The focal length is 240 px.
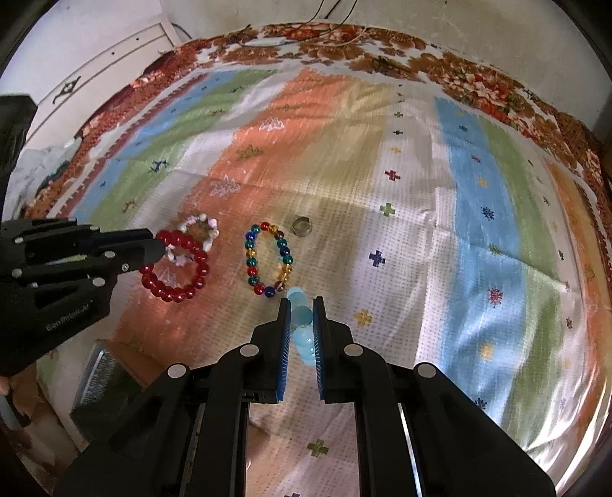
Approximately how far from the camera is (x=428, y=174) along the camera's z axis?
0.255 meters

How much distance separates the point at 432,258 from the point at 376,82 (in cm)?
42.9

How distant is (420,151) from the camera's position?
0.280 m

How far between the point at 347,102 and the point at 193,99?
0.340 meters

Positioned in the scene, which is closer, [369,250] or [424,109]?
[369,250]

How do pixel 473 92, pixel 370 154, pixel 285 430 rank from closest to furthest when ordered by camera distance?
pixel 285 430 < pixel 370 154 < pixel 473 92

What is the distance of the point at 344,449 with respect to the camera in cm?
12.9

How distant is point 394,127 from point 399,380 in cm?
35.7

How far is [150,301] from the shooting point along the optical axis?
0.643 ft

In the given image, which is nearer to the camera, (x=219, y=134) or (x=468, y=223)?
(x=468, y=223)

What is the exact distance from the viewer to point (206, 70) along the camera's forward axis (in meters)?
0.511

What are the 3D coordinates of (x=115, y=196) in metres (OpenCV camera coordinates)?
(-0.298, -0.084, 0.273)

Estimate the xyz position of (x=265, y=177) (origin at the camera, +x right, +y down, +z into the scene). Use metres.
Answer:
(-0.047, -0.086, 0.267)

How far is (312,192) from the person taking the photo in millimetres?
250

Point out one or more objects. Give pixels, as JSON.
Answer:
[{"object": "pale blue bead bracelet", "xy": [300, 325]}]

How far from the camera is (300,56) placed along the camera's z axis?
50.6 centimetres

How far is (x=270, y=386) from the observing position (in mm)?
65

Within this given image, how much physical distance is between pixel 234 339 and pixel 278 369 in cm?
12.5
